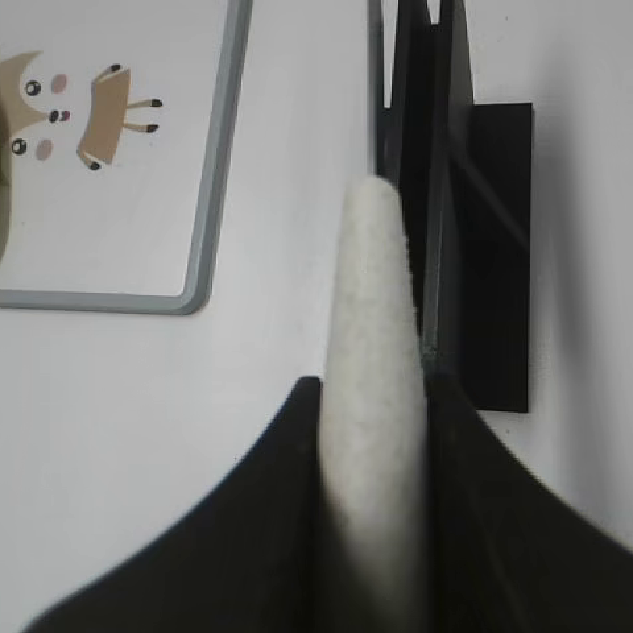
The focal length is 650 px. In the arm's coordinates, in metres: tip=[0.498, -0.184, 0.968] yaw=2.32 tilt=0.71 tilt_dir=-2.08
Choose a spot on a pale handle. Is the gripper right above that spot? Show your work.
Pale handle: at (375, 383)
Where the gripper would land: (377, 427)
Error right in the picture ≈ 0.006 m
Error up in the picture ≈ 0.007 m
Picture right, in the arm's axes = (cos(yaw), sin(yaw)) = (cos(2.32), sin(2.32)) = (-0.681, 0.732)
Picture up, in the arm's axes = (-sin(yaw), cos(yaw)) = (-0.732, -0.681)
Move = error right × picture right + error up × picture up = 0.006 × (-0.681, 0.732) + 0.007 × (-0.732, -0.681) = (-0.009, 0.000) m
Target = tip + move = (0.498, -0.184) + (-0.009, 0.000) = (0.489, -0.184) m
Length of the move = √((-0.009)² + 0.000²) = 0.009 m
Lined up (within 0.02 m)? 0.009 < 0.02, so yes
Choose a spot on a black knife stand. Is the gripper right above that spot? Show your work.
Black knife stand: at (452, 199)
Where the gripper would land: (377, 427)
Error right in the picture ≈ 0.006 m
Error up in the picture ≈ 0.081 m
Picture right, in the arm's axes = (cos(yaw), sin(yaw)) = (cos(2.32), sin(2.32)) = (-0.681, 0.732)
Picture up, in the arm's axes = (-sin(yaw), cos(yaw)) = (-0.732, -0.681)
Move = error right × picture right + error up × picture up = 0.006 × (-0.681, 0.732) + 0.081 × (-0.732, -0.681) = (-0.063, -0.051) m
Target = tip + move = (0.498, -0.184) + (-0.063, -0.051) = (0.435, -0.235) m
Length of the move = √((-0.063)² + (-0.051)²) = 0.081 m
Lined up (within 0.02 m)? 0.081 ≥ 0.02, so no
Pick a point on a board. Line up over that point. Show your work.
Board: at (158, 199)
Where the gripper would land: (377, 427)
Error right in the picture ≈ -0.166 m
Error up in the picture ≈ 0.131 m
Picture right, in the arm's axes = (cos(yaw), sin(yaw)) = (cos(2.32), sin(2.32)) = (-0.681, 0.732)
Picture up, in the arm's axes = (-sin(yaw), cos(yaw)) = (-0.732, -0.681)
Move = error right × picture right + error up × picture up = -0.166 × (-0.681, 0.732) + 0.131 × (-0.732, -0.681) = (0.017, -0.211) m
Target = tip + move = (0.498, -0.184) + (0.017, -0.211) = (0.515, -0.395) m
Length of the move = √(0.017² + (-0.211)²) = 0.212 m
Already lined up (within 0.02 m)? 0.212 ≥ 0.02, so no
